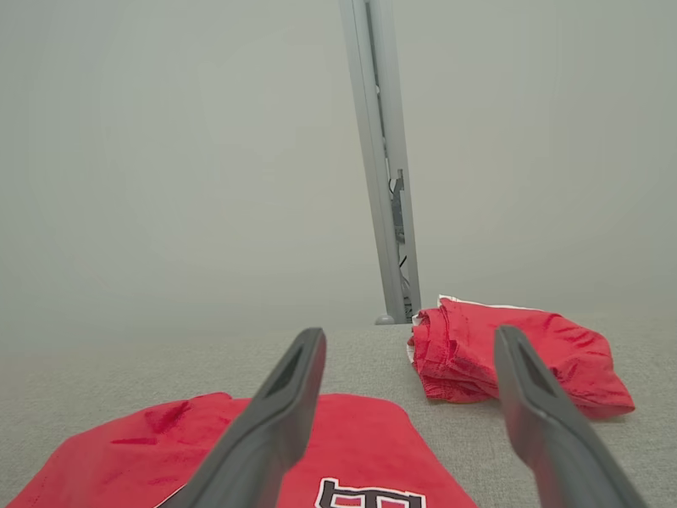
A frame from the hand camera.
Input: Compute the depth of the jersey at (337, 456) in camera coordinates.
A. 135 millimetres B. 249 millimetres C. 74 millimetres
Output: B
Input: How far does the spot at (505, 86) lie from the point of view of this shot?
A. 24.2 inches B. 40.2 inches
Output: A
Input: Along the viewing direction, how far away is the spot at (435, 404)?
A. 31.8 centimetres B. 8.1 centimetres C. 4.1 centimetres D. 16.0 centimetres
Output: A
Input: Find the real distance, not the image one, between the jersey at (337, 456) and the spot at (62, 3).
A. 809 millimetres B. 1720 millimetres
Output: A
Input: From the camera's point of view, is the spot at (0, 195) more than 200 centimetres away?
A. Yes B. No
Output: B
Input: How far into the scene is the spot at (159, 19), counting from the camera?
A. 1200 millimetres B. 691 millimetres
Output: B
